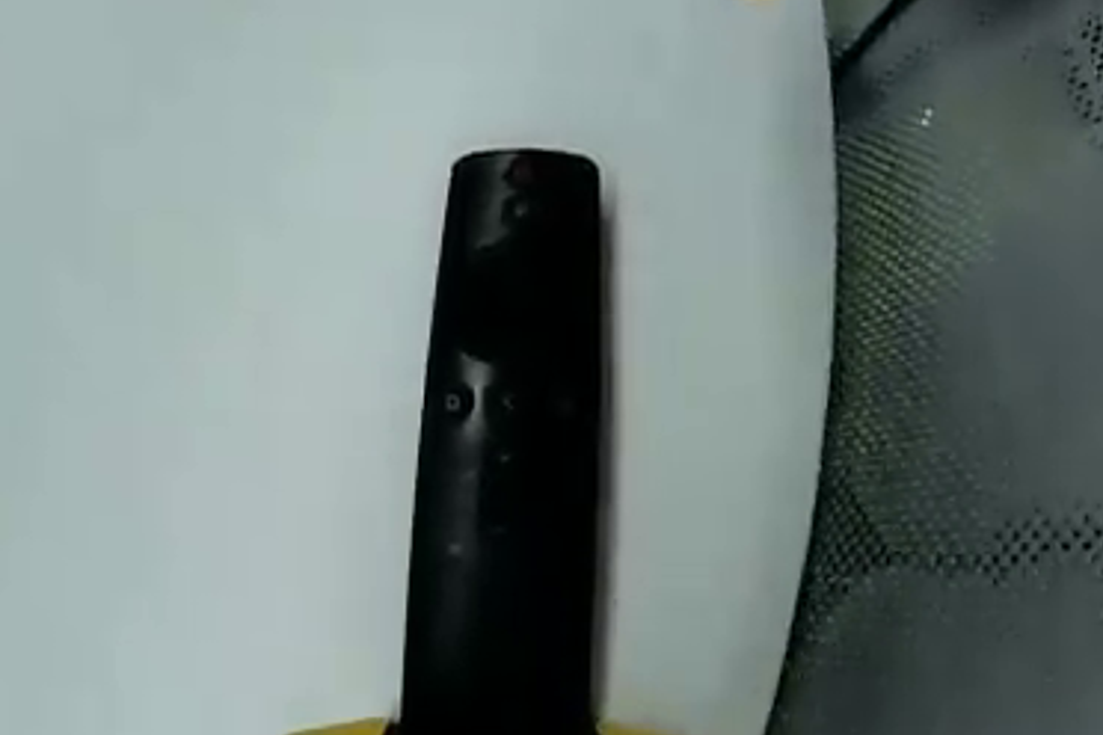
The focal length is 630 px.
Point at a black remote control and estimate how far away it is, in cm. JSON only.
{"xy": [502, 591], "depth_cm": 11.8}
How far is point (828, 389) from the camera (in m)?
0.15
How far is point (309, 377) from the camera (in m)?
0.15
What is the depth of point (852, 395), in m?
0.15
